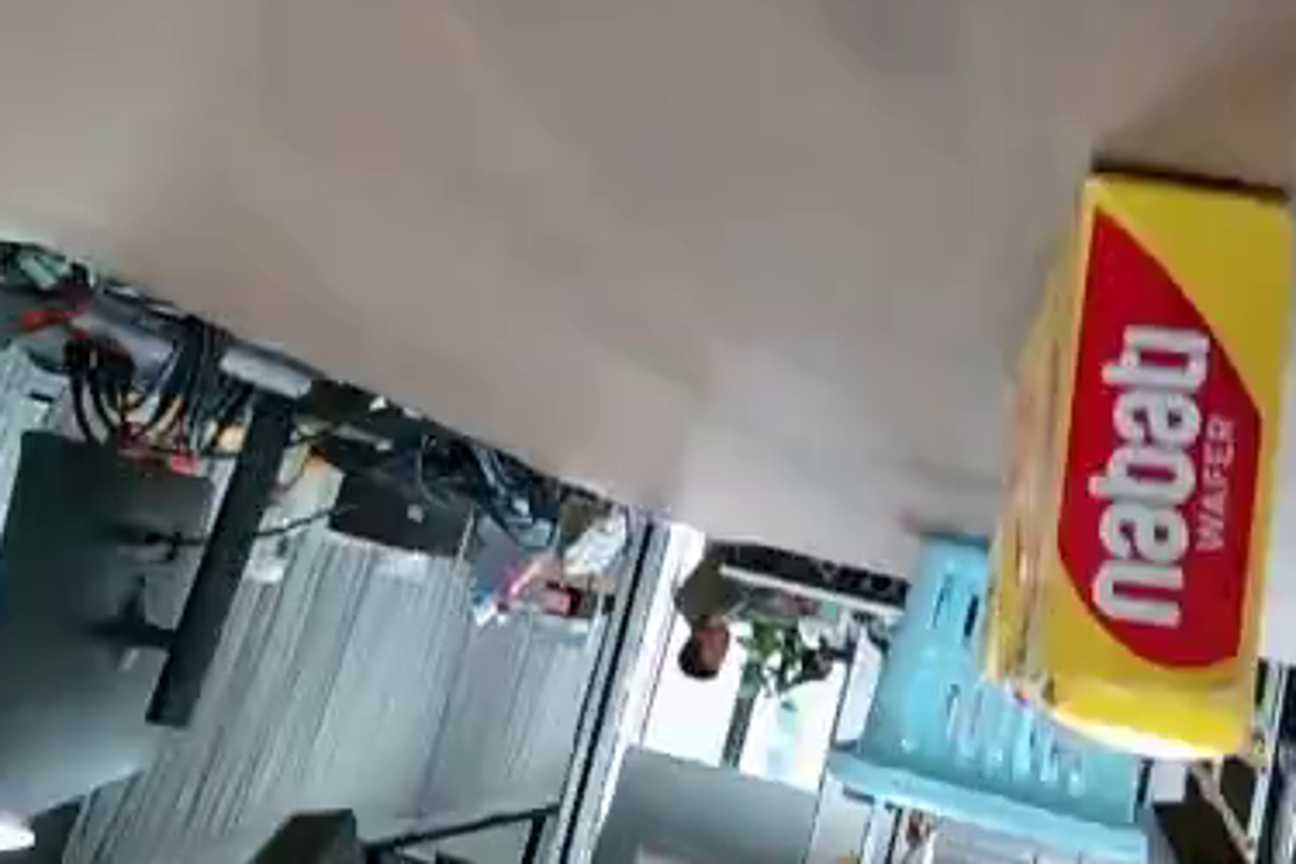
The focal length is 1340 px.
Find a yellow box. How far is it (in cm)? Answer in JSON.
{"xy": [1142, 461], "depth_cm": 21.4}
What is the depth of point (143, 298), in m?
0.814
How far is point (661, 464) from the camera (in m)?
0.987
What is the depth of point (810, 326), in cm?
41.8
